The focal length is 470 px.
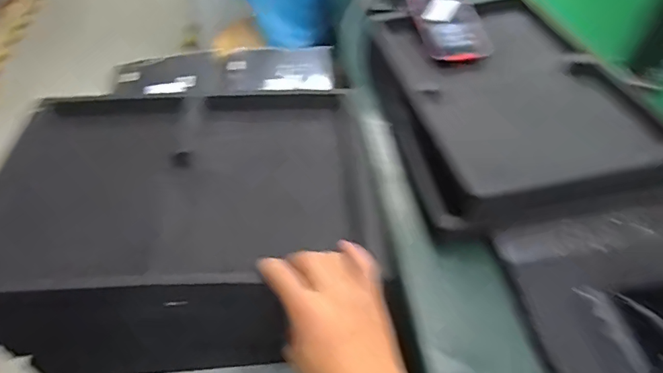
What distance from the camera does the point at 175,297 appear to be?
1.424ft

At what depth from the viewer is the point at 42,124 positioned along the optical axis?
564 millimetres

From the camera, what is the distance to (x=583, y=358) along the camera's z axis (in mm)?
483

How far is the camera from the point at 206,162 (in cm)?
56.6

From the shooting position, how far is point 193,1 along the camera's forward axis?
6.112 ft

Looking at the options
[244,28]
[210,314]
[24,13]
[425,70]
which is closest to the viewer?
[210,314]

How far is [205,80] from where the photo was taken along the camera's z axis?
0.808 meters

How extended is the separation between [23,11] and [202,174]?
219.9cm

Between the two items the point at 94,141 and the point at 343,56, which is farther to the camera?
the point at 343,56

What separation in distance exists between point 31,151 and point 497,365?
1.922 ft

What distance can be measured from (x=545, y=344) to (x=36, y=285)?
50.6 cm

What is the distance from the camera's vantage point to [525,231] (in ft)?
1.853

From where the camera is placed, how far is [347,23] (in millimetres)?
812

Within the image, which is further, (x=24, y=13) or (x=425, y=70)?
(x=24, y=13)

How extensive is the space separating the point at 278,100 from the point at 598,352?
0.461 metres

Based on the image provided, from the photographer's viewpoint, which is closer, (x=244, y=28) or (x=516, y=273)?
(x=516, y=273)

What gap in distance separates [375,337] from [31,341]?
38.9 cm

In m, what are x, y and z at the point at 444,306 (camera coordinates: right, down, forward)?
(0.129, 0.138, 0.555)

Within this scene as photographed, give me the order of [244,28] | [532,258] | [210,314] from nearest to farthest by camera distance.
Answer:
[210,314], [532,258], [244,28]

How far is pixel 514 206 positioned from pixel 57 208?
53.0 centimetres

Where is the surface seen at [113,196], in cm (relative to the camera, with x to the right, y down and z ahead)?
(-25.7, 1.2, 53.2)

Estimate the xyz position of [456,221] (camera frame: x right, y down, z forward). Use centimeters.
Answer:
(14.8, 4.2, 57.3)

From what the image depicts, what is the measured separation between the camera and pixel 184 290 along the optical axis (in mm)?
428
